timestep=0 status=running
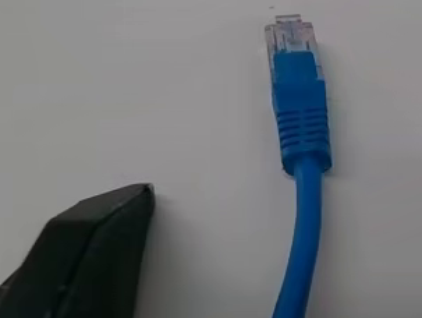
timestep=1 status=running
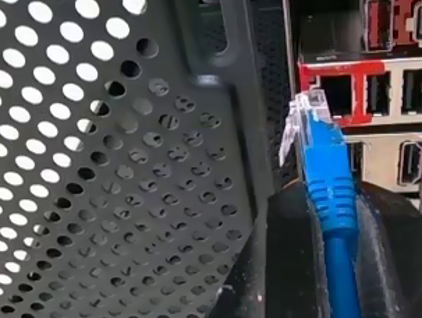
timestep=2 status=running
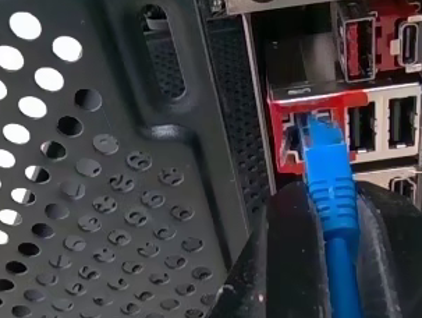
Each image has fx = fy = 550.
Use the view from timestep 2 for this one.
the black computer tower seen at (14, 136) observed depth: 11.3cm
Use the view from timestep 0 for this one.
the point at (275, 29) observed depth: 13.0cm
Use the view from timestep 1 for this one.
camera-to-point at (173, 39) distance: 12.7cm
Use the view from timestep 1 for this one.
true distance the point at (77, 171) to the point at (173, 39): 5.0cm
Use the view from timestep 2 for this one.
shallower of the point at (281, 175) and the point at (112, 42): the point at (112, 42)
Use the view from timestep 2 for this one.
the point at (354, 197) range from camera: 8.7cm
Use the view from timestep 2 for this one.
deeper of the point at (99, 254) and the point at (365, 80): the point at (99, 254)
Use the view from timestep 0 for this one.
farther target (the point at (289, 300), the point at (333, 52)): the point at (333, 52)
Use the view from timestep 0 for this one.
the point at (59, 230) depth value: 7.6cm
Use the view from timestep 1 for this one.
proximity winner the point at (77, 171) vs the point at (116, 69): the point at (116, 69)
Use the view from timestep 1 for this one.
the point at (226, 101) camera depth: 13.7cm
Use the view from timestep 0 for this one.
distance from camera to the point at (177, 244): 10.5cm
